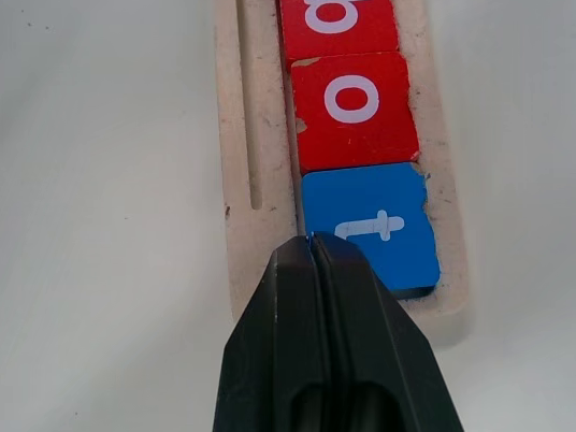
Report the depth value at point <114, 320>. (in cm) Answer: 11.7
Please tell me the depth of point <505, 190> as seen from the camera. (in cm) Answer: 11.3
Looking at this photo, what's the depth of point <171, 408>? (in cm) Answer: 11.1
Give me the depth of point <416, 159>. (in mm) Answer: 107
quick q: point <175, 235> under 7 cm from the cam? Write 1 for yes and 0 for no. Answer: 0
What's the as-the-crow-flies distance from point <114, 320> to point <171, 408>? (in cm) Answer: 2.8
